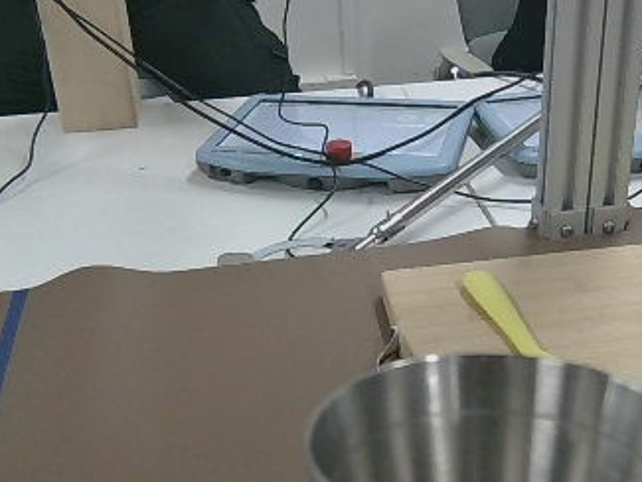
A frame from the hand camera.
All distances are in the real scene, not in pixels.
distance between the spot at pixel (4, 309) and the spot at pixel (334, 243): 13.2 in
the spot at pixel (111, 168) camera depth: 43.4 in
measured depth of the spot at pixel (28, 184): 42.2 in
